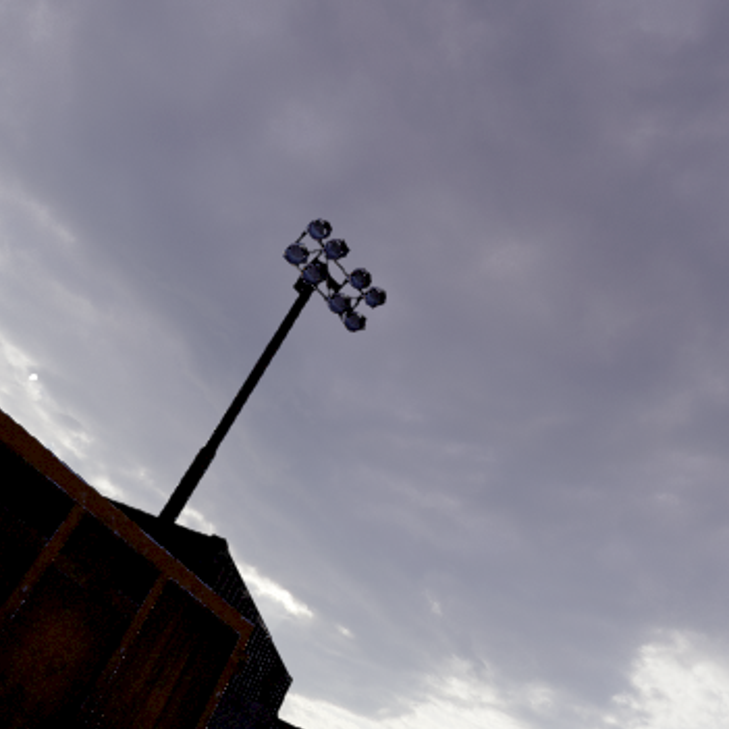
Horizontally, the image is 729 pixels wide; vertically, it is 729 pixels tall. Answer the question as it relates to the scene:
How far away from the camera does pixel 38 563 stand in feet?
11.5

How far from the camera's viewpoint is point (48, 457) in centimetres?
350

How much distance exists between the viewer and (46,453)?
11.5ft

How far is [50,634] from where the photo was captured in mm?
3663

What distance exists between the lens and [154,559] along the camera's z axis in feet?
13.5

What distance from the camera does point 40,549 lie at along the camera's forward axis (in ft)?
11.6

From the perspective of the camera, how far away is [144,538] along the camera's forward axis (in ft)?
13.3

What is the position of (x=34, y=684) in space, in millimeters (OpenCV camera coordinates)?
(-1662, 1609, 3605)

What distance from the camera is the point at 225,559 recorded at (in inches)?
282

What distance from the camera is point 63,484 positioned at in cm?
358
